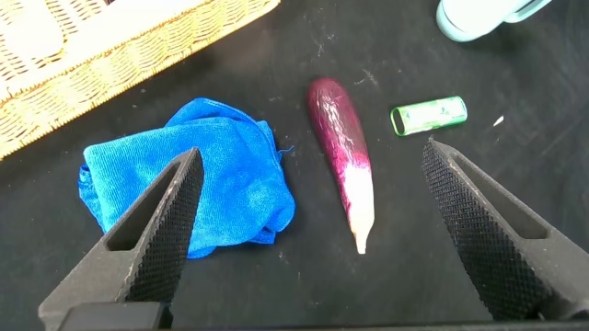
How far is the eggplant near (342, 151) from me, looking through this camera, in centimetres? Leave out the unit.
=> 27.5
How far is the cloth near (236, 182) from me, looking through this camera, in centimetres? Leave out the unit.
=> 24.5
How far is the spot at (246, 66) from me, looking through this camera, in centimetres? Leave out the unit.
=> 31.4
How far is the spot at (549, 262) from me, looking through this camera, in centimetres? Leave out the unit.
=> 6.8
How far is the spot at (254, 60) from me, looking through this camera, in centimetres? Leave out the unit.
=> 31.7
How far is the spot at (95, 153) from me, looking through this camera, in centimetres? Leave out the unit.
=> 20.0
